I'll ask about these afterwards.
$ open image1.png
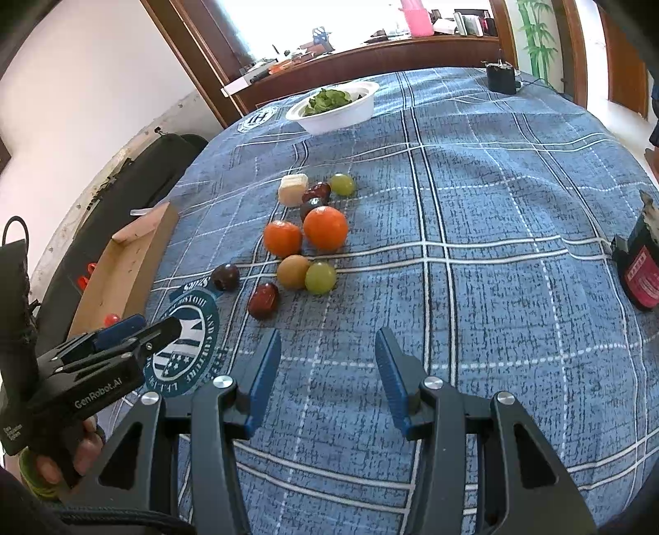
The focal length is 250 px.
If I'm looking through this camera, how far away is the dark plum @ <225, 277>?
210 mm.
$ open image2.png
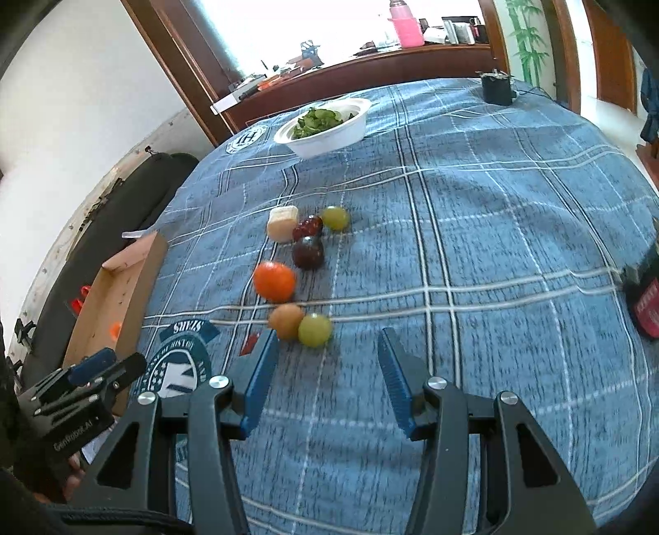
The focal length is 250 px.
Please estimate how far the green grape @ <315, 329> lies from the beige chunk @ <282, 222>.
118 mm.
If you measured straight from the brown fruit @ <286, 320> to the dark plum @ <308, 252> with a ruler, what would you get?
60 mm.
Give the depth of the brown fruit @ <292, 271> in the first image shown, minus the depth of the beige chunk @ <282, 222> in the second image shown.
-52 mm.
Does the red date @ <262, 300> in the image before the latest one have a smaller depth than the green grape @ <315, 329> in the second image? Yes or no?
No.
